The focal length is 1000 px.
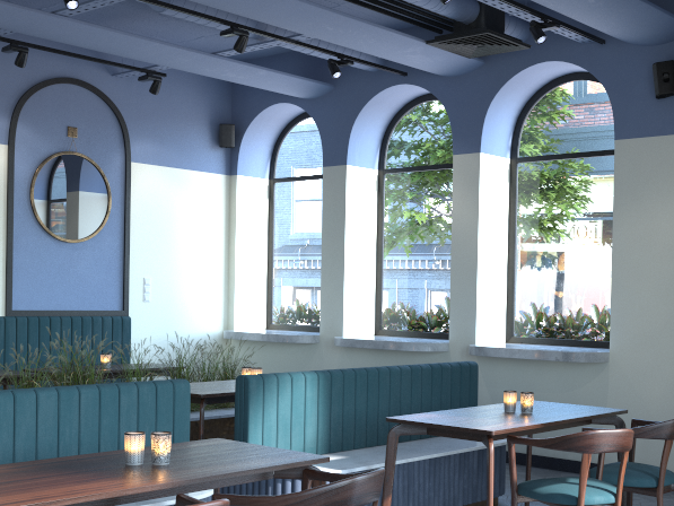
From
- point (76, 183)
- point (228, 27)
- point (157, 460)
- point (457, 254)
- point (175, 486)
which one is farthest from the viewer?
point (76, 183)

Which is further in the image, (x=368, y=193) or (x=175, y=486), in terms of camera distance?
(x=368, y=193)

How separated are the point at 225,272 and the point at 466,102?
11.5 feet

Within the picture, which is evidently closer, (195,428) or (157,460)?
(157,460)

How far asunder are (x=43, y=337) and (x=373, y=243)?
329cm

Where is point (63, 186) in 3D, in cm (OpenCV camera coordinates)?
(-255, -61, 955)

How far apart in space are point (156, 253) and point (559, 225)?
13.5ft

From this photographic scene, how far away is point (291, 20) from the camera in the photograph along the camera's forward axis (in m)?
7.39

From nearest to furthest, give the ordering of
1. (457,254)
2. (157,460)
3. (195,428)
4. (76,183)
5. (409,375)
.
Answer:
(157,460) → (409,375) → (195,428) → (457,254) → (76,183)

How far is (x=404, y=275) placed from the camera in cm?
995

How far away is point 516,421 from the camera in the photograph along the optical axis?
5.24 metres

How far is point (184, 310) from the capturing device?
34.7 ft

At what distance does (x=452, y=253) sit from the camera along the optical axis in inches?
352

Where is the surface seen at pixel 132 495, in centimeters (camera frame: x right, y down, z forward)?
(-72, 85, 350)

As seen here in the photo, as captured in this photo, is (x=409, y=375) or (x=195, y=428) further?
(x=195, y=428)

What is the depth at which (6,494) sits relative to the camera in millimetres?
3193

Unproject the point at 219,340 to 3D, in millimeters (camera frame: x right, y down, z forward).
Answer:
(-1272, 953, 10901)

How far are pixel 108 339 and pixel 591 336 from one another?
15.0 ft

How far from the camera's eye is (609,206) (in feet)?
27.7

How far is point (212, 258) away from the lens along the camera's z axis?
10.9 metres

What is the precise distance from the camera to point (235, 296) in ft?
35.9

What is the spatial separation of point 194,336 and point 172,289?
572 millimetres

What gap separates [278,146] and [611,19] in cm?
495
